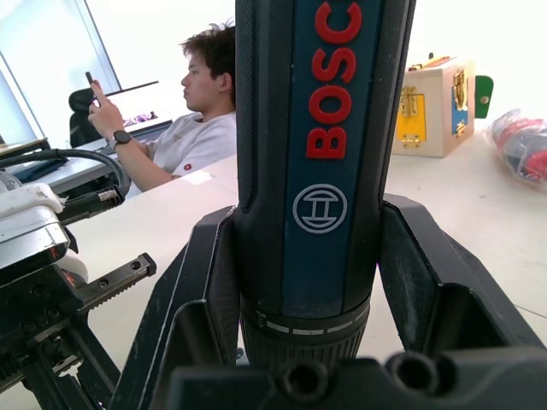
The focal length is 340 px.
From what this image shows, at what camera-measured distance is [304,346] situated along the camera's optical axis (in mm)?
91

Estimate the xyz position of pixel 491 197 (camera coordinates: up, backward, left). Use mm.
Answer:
(6, -377, -249)

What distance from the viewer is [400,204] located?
0.081 meters

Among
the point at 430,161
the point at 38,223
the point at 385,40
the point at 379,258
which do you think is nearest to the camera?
the point at 385,40

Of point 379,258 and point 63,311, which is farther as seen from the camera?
point 63,311

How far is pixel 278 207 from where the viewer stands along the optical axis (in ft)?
0.240

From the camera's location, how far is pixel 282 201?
0.237 ft

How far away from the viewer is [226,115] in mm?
962

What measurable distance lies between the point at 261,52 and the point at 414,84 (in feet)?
1.532

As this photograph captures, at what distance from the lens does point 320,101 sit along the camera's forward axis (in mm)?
64

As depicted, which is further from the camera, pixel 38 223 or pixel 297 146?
pixel 38 223

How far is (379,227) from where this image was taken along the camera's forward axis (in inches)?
3.23

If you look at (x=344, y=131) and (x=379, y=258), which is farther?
(x=379, y=258)

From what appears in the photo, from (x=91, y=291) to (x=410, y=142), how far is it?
474 millimetres

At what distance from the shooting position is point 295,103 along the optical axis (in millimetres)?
64

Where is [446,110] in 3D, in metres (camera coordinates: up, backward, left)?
(0.128, -0.462, -0.242)

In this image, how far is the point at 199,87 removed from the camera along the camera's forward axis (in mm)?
989

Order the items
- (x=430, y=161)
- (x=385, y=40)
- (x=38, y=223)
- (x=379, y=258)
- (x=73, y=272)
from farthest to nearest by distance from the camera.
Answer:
(x=430, y=161) > (x=73, y=272) > (x=38, y=223) > (x=379, y=258) > (x=385, y=40)

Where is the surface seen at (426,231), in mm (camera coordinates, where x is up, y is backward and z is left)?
(-6, -70, -32)

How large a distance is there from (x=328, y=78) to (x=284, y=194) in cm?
2.5

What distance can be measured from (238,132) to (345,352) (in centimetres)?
6.9

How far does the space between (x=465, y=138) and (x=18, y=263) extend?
58.2 cm
